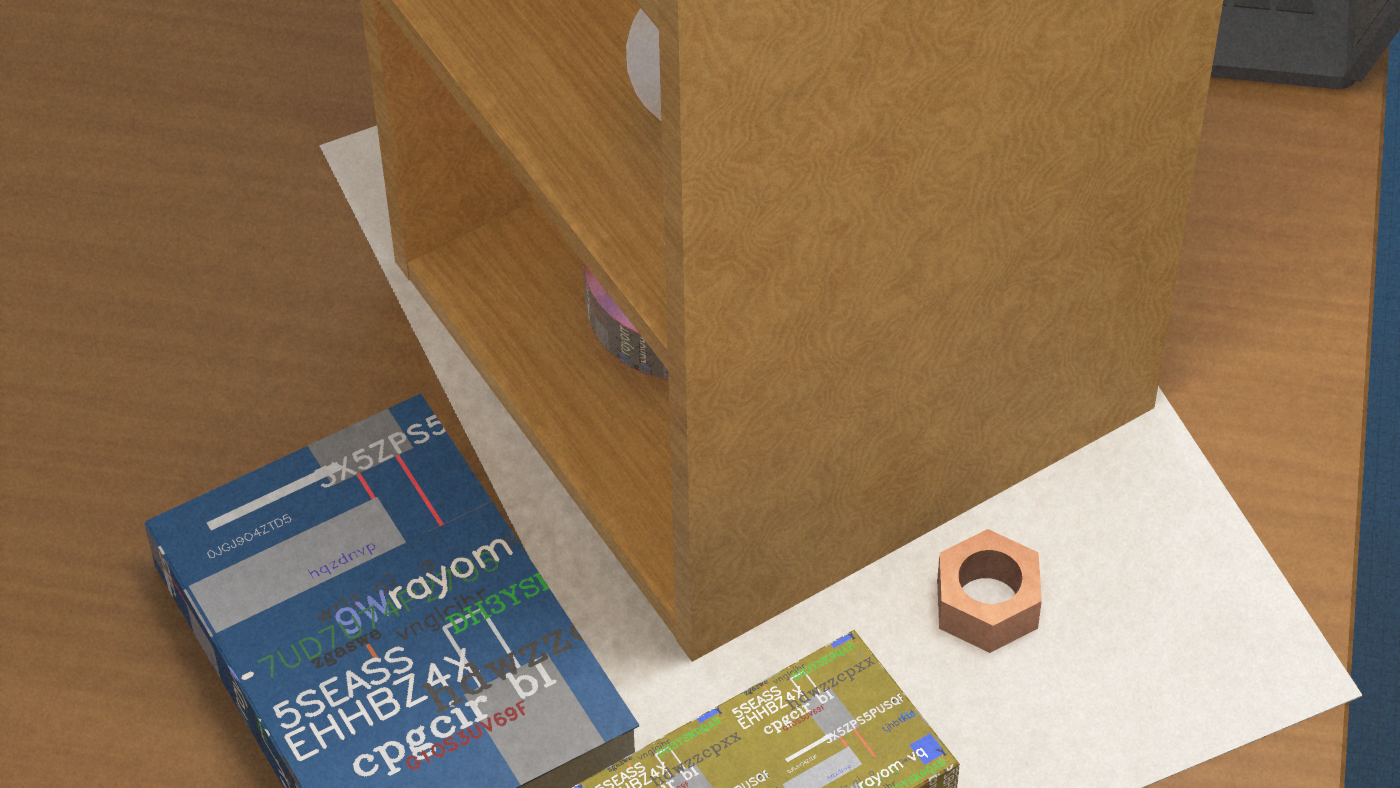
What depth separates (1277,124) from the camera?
1.491 metres

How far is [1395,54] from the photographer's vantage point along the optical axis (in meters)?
2.698

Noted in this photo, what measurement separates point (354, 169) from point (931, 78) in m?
0.412

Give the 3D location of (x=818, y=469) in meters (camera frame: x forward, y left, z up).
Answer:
(1.281, -0.044, -0.028)

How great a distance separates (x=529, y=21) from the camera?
4.187 ft

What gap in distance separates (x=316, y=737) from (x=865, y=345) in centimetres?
25.2

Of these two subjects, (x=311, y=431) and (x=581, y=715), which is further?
(x=311, y=431)

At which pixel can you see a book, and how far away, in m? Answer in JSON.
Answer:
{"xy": [387, 620], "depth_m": 1.309}

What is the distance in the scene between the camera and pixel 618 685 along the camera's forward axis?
52.29 inches

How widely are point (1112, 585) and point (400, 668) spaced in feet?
0.924

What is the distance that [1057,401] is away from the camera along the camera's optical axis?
1350 millimetres

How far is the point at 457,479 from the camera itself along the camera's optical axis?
1.346 metres

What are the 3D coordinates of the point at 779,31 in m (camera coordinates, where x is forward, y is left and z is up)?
(1.067, -0.025, 0.112)

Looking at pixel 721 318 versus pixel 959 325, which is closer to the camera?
pixel 721 318

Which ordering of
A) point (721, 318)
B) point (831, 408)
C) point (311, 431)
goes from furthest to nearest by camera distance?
point (311, 431), point (831, 408), point (721, 318)

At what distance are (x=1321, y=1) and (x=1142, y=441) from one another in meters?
0.246

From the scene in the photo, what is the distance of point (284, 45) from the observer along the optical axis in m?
1.523

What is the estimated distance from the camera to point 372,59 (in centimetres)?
134.0
